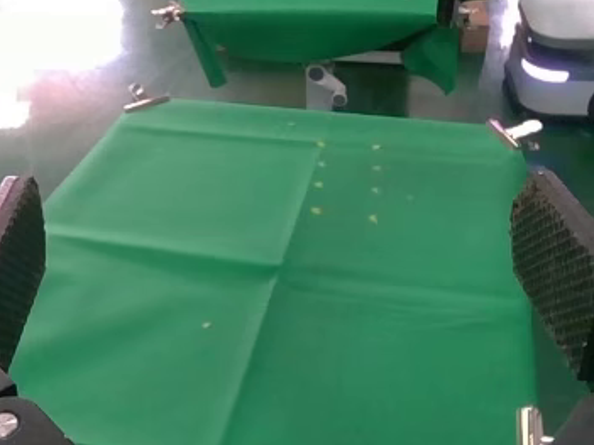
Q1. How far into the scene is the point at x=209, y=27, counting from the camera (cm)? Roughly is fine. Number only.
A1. 150

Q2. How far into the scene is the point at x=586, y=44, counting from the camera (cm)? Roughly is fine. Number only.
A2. 203

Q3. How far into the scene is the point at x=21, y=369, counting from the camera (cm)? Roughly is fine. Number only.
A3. 69

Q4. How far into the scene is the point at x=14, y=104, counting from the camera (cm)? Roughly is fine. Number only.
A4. 236

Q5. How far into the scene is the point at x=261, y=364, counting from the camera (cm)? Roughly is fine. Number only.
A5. 72

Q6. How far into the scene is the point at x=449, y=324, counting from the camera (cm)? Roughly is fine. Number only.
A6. 77

